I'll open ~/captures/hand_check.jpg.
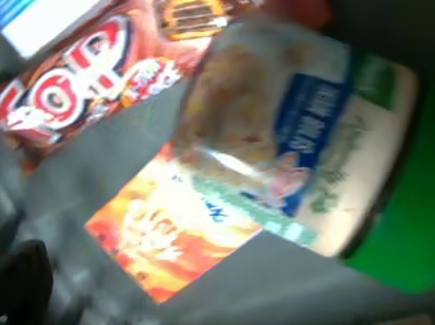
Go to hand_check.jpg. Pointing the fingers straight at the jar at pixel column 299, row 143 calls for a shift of 0.014 m to the right and 0.020 m up.
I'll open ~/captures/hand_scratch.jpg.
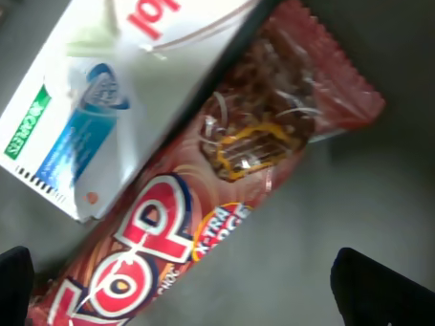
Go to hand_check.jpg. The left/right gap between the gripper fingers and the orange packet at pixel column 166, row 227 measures 0.032 m to the left.
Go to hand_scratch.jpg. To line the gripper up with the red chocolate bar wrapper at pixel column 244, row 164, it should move 0.024 m to the right and 0.020 m up.
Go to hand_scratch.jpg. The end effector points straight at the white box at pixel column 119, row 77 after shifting 0.021 m to the left and 0.048 m up.
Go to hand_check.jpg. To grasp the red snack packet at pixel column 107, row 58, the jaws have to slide left.
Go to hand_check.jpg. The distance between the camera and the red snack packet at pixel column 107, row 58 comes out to 0.174 m.
